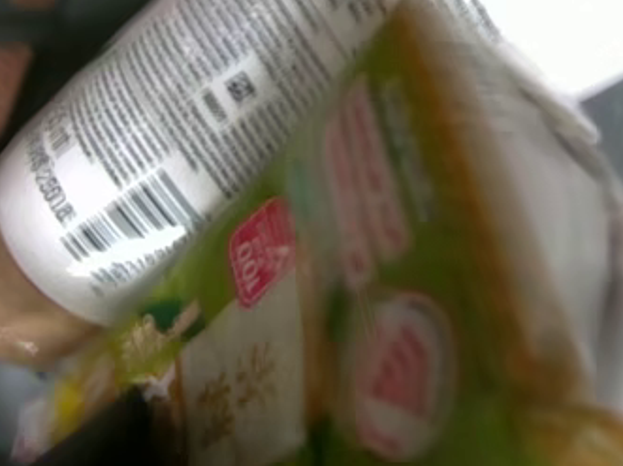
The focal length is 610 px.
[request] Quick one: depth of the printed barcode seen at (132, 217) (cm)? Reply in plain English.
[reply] From the viewpoint of this photo, the printed barcode seen at (132, 217) is 11.8 centimeters away.
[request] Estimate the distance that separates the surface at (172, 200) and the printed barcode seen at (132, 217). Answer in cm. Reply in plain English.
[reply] Taking depth into account, the surface at (172, 200) and the printed barcode seen at (132, 217) are 0.9 centimeters apart.
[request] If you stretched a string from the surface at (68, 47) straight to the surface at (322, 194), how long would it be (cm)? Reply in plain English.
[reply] As the crow flies, the surface at (68, 47) to the surface at (322, 194) is 9.3 centimeters.
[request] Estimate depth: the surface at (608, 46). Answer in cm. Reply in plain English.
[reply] Along the camera's viewing axis, the surface at (608, 46) is 9.5 centimeters out.
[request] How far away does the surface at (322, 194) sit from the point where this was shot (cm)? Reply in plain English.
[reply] The surface at (322, 194) has a depth from the camera of 8.0 centimeters.
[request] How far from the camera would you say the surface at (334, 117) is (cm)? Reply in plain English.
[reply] The distance between the camera and the surface at (334, 117) comes out to 8.5 centimeters.
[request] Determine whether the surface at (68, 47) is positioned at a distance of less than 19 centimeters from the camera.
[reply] Yep.
